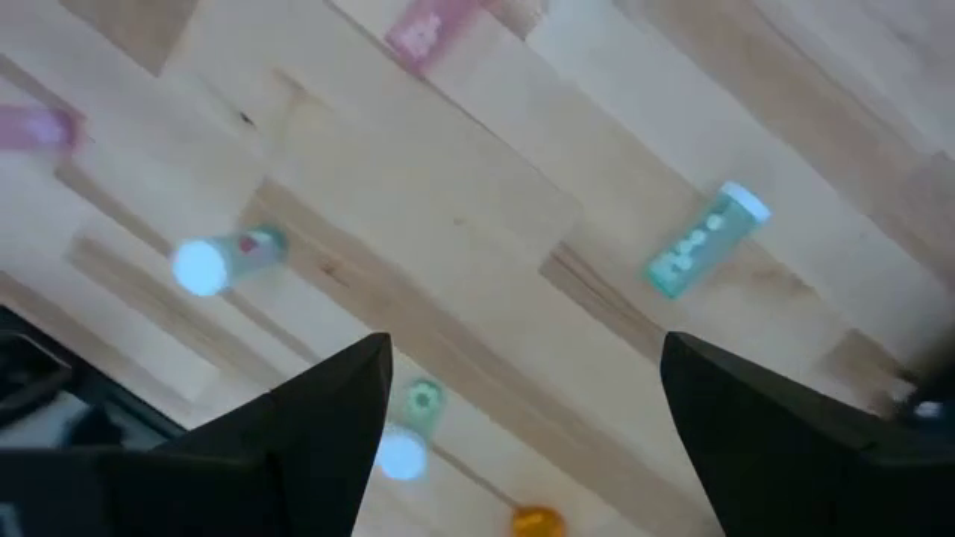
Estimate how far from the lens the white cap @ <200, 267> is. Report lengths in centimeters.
21.8 cm
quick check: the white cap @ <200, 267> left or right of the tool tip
left
